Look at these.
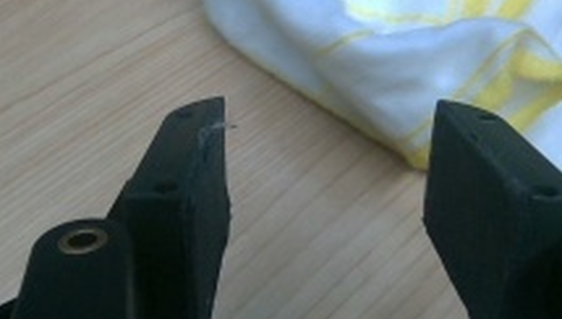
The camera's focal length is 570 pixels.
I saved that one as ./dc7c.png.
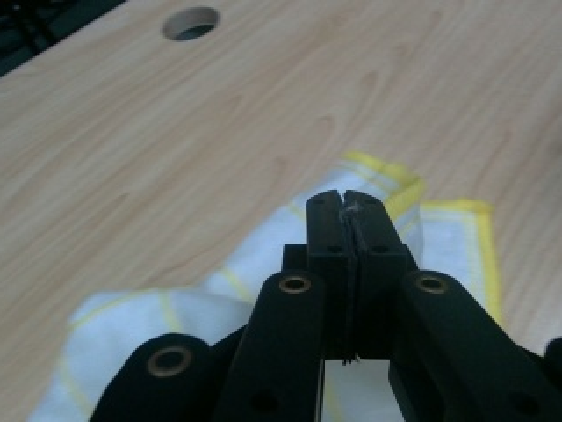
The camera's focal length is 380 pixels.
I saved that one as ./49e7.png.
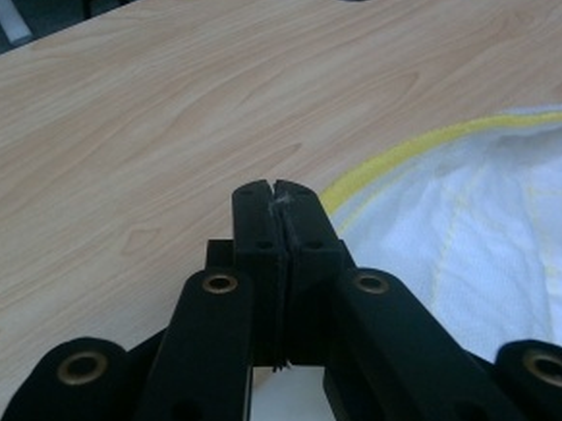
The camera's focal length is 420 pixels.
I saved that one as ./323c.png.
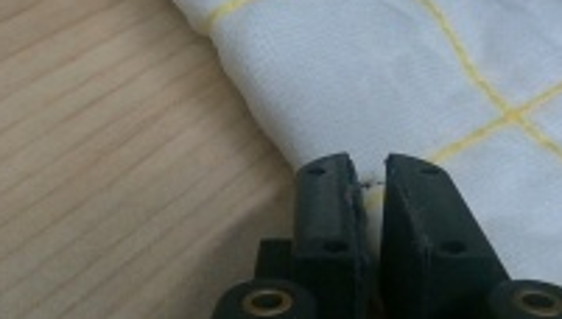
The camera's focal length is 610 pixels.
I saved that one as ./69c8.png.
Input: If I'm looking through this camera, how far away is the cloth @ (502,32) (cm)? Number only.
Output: 13.1
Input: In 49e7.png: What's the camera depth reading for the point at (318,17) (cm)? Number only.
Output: 29.7
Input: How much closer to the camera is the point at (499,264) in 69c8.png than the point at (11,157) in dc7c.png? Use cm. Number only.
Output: 11.9
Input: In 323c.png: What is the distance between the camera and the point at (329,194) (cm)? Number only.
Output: 21.6
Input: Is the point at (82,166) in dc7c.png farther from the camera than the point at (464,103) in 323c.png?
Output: no
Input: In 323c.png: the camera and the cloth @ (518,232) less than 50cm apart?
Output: yes
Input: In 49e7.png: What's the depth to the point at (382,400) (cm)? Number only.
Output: 14.0
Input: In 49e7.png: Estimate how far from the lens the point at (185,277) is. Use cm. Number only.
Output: 19.3
